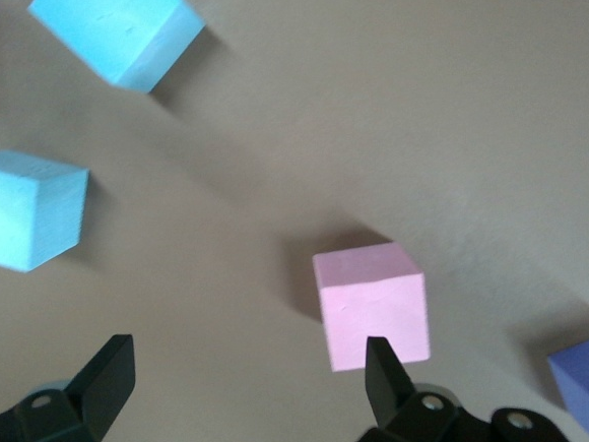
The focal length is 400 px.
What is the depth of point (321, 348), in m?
0.32
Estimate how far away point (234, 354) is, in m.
0.32
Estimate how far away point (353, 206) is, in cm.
28.9
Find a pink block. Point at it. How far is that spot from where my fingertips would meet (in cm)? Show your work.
Where the fingertips would meet: pixel (249, 358), depth ≈ 16.4 cm
Pink block: pixel (371, 305), depth ≈ 24.2 cm
Ahead = object depth - fingertip depth = 24.2 - 16.4 = 7.8 cm
Right of the fingertips ≈ 7.0 cm
Down from the fingertips ≈ -0.3 cm
Straight-line distance = √(ahead² + right² + down²) = √(7.8² + 7.0² + (-0.3)²) = 10.5 cm
